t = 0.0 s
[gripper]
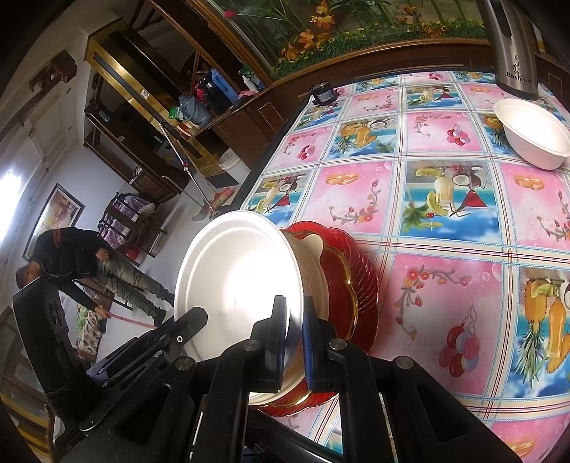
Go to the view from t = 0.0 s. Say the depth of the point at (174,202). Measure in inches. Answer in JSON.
{"result_in": 129.6}
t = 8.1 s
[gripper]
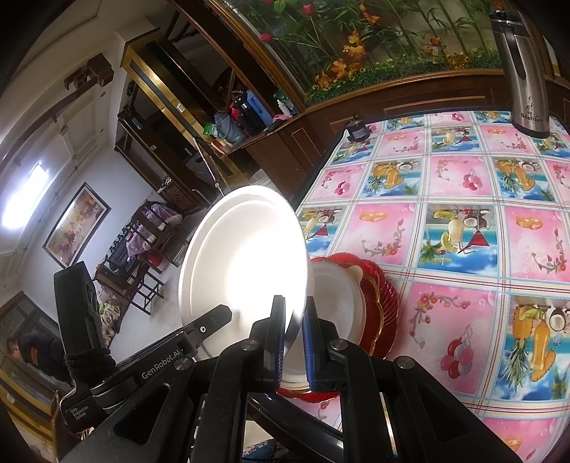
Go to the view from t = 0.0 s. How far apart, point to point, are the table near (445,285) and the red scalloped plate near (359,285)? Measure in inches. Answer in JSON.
{"result_in": 3.9}
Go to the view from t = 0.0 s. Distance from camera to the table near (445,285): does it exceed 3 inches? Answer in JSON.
{"result": true}
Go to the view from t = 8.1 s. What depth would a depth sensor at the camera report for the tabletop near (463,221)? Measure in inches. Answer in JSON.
{"result_in": 10.1}
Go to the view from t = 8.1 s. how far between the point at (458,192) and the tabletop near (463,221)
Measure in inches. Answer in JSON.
{"result_in": 2.6}
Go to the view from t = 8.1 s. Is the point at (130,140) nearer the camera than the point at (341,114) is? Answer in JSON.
{"result": false}
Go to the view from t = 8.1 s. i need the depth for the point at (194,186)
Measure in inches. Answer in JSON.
{"result_in": 135.8}
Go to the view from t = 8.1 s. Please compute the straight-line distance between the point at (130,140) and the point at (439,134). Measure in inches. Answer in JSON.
{"result_in": 193.8}
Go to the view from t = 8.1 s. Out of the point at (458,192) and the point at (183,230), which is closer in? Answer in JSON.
{"result": "point at (458,192)"}
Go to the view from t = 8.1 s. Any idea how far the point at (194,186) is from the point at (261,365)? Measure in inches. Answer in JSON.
{"result_in": 154.0}
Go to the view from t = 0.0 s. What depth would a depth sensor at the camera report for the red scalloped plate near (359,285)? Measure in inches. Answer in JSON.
{"result_in": 6.0}
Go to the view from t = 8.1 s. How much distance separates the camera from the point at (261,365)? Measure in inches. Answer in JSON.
{"result_in": 2.8}
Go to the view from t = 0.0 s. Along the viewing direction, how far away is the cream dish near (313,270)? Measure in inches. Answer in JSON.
{"result_in": 5.4}
